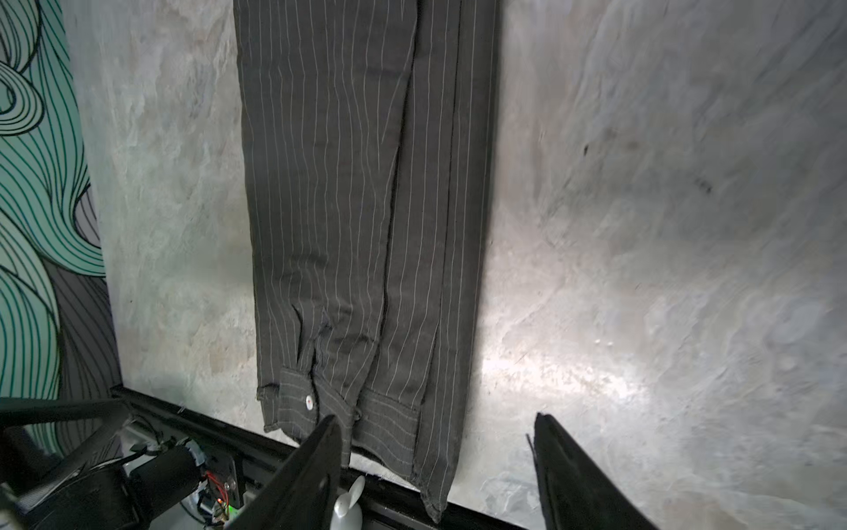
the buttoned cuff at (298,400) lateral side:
left
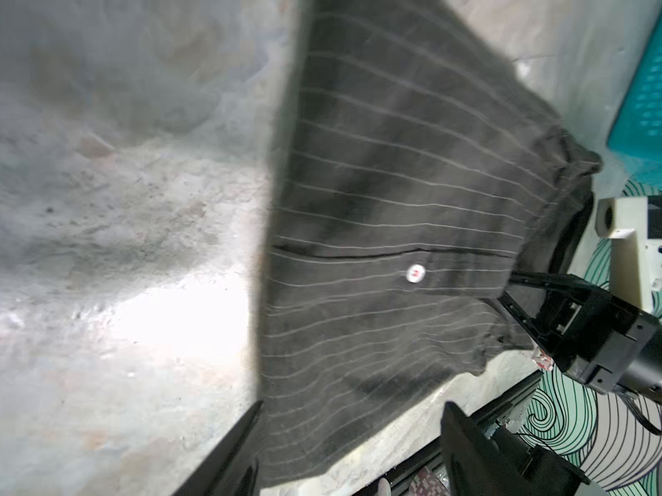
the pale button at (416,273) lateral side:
right
